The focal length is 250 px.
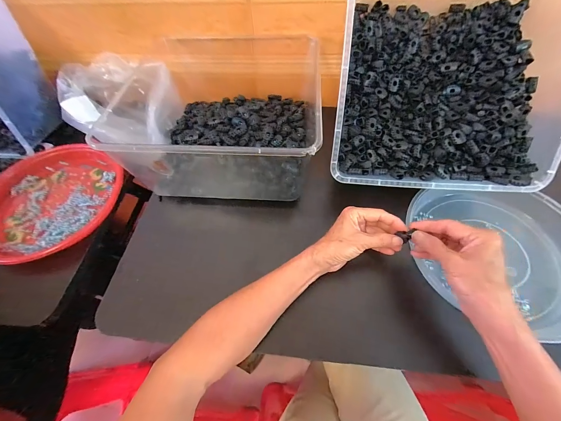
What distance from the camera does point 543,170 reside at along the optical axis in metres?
0.340

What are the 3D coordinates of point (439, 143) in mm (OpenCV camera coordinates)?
(243, -102, 375)

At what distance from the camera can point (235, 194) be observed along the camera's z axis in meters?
0.403

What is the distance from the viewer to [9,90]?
0.465 meters

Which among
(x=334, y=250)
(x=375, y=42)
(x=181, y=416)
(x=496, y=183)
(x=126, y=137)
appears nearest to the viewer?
(x=181, y=416)

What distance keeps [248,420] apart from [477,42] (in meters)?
1.094

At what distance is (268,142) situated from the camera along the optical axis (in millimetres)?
397

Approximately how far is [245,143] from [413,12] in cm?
34.2

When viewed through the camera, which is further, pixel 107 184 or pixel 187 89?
pixel 187 89

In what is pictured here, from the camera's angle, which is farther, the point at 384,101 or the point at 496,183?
the point at 384,101

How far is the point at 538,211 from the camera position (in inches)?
14.63

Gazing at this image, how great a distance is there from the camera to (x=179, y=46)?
1.593 feet

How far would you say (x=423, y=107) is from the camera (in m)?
0.397

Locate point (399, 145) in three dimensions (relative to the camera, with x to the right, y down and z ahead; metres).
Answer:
(0.183, -0.099, 0.377)

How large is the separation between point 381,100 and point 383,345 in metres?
0.384

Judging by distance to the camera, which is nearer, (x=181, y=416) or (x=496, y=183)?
(x=181, y=416)

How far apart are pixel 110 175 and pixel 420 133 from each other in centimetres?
54.9

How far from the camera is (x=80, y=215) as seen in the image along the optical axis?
0.422 m

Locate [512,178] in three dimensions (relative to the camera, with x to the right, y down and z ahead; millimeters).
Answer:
(326, -45, 345)

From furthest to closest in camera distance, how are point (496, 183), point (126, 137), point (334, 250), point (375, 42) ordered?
point (126, 137) > point (375, 42) > point (496, 183) > point (334, 250)

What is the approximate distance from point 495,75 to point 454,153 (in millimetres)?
130

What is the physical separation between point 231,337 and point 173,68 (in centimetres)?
52.3

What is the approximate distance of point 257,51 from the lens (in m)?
0.482
